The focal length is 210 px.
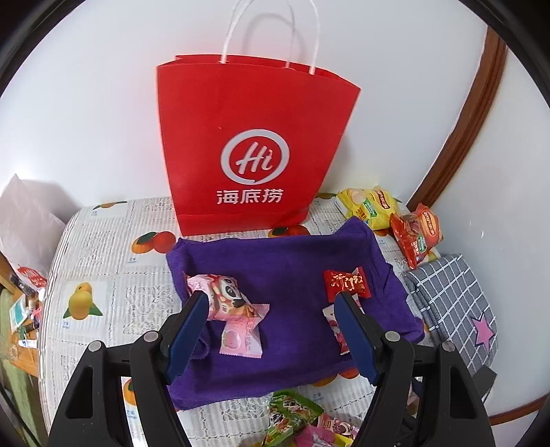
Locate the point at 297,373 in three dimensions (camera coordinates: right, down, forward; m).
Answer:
(0.031, 0.162, 0.214)

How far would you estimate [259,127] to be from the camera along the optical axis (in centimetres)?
21.0

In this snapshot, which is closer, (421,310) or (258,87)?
(258,87)

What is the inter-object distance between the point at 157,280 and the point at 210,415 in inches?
8.05

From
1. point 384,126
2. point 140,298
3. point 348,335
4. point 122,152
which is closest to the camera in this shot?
point 348,335

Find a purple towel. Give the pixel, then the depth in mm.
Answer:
[285,268], 328 mm

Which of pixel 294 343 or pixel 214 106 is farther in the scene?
pixel 294 343

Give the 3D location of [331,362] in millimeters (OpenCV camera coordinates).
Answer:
(81, 167, 242)

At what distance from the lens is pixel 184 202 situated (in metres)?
0.28

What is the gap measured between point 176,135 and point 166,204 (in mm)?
217

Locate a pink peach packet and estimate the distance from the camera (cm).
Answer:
(241, 339), 23.1 cm

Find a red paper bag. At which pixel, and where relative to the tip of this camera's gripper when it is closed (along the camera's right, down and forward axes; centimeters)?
[254,148], offset (-1.9, -14.1, 10.2)

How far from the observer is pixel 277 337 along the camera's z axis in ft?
0.84

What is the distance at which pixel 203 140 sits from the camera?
0.684 ft

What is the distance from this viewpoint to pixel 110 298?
0.784 ft

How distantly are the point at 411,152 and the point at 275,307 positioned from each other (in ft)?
1.70

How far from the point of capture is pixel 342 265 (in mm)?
349

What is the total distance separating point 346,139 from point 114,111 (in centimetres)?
44.2

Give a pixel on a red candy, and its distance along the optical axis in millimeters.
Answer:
(347, 284), 303 millimeters

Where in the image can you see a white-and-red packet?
(332, 323)

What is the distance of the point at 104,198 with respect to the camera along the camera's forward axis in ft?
1.12

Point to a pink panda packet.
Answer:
[223,297]

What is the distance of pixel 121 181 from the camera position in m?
0.33
